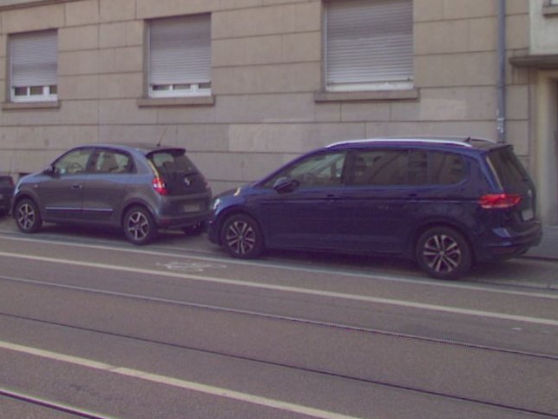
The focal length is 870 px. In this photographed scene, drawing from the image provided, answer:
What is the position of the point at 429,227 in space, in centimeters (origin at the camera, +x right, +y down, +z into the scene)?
(178, 19, 1105)

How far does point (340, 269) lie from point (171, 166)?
11.2ft

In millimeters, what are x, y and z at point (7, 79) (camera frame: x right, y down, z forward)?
(-6466, -2981, 19846)

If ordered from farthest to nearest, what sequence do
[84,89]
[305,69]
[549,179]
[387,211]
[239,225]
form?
[84,89]
[305,69]
[549,179]
[239,225]
[387,211]

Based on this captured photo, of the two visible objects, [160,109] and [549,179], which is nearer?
[549,179]

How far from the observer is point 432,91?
48.8ft

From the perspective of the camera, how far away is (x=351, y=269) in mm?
11619

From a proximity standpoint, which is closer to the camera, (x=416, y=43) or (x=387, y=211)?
(x=387, y=211)

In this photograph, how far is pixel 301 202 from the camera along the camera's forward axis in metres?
11.6

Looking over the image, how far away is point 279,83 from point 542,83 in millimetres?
4593

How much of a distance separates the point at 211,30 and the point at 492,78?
5576 mm

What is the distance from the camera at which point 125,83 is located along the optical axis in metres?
18.0

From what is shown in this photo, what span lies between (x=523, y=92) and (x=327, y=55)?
138 inches

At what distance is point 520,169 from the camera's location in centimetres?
1089

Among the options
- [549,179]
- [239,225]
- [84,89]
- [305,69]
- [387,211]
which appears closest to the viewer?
[387,211]

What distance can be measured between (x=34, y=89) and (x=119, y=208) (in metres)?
8.00

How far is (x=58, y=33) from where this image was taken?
1898 cm

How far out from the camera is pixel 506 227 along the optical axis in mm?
10658

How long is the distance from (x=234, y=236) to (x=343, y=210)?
5.58 ft

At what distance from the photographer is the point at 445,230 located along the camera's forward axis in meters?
10.8

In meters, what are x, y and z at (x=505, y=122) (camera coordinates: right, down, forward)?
(3.47, -1.35, 14.20)

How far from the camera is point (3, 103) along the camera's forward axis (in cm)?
1987

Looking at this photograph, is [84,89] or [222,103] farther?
[84,89]
